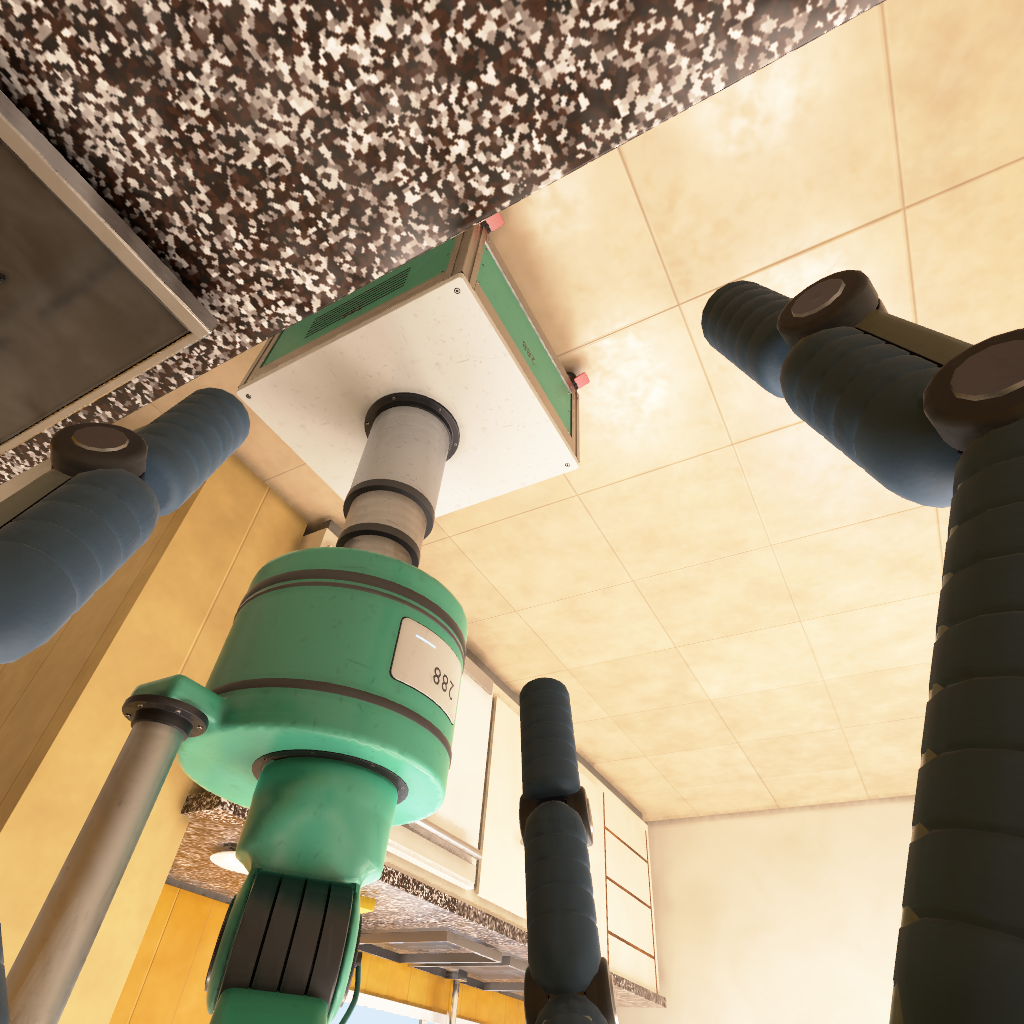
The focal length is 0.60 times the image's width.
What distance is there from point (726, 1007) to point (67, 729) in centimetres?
331.1

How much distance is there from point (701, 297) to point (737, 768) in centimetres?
259.8

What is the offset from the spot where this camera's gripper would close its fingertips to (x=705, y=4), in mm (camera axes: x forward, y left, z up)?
(162, -104, 261)

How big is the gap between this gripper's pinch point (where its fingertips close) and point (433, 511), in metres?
0.978

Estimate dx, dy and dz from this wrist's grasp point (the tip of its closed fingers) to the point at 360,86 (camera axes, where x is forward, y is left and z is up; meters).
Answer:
(0.199, 0.084, 0.243)

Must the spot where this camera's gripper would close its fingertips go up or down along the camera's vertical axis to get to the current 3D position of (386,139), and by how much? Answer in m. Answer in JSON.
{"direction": "up", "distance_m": 0.224}

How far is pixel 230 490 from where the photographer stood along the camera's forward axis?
1.780 metres

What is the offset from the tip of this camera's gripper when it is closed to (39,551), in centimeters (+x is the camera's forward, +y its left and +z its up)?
(-7.7, 6.4, -0.9)

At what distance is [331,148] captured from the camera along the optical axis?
39.1 centimetres

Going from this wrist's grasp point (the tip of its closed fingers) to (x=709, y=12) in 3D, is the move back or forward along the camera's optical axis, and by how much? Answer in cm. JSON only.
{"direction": "forward", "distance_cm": 16.4}

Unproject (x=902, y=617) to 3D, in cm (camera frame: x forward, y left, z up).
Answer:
(217.1, -134.4, -36.3)

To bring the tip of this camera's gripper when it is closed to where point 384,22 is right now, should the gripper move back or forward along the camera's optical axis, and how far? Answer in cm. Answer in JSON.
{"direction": "forward", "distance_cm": 17.6}

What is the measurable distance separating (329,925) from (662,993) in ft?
11.240

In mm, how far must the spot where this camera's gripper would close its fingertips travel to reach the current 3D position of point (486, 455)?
1180

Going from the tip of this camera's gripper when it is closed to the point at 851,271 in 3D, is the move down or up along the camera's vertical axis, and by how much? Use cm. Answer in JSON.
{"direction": "up", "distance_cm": 3.5}

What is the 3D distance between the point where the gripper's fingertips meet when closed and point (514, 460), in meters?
1.182

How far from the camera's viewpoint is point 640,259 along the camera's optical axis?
133.6 centimetres

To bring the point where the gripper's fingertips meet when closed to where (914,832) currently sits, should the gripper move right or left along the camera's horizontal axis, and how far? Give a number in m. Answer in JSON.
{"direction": "right", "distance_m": 0.034}

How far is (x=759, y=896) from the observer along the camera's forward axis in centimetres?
329.2

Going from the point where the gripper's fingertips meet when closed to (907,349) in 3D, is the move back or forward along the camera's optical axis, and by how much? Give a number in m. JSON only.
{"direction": "back", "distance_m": 0.081}
